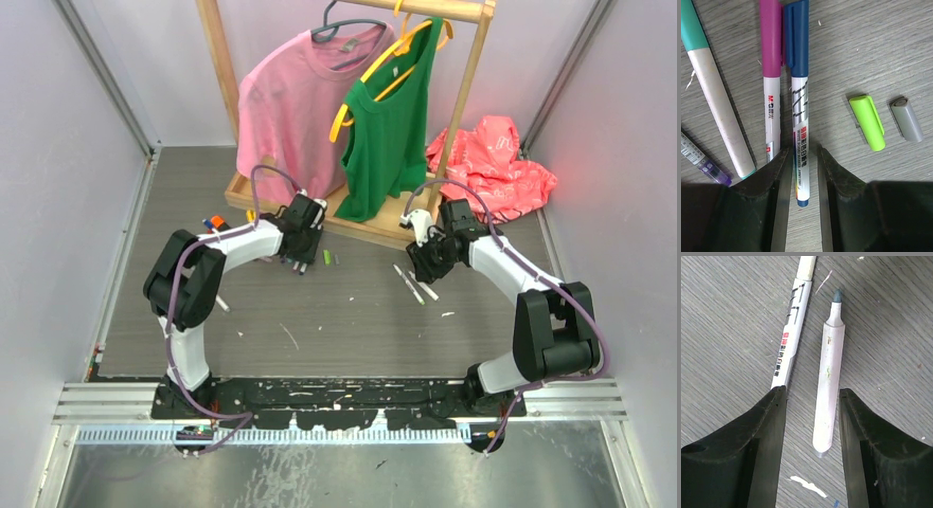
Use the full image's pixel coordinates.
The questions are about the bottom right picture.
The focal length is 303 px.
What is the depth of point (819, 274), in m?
0.17
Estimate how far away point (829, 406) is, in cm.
19.3
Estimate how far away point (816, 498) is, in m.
0.23
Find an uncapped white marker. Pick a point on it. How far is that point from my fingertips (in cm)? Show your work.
Where the fingertips would meet: at (811, 394), depth ≈ 14.9 cm
Uncapped white marker: at (825, 377), depth ≈ 18.7 cm
Ahead = object depth - fingertip depth = 18.7 - 14.9 = 3.8 cm
Right of the fingertips ≈ 0.8 cm
Down from the fingertips ≈ -0.6 cm
Distance = √(ahead² + right² + down²) = √(3.8² + 0.8² + (-0.6)²) = 3.9 cm
